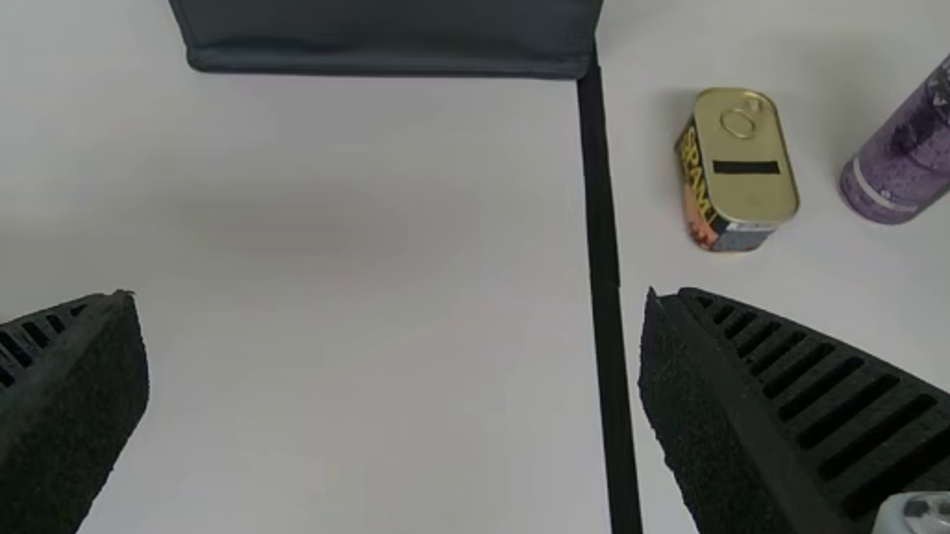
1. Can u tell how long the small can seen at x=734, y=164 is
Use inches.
around 4 inches
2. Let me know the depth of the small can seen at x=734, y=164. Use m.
0.46 meters from the camera.
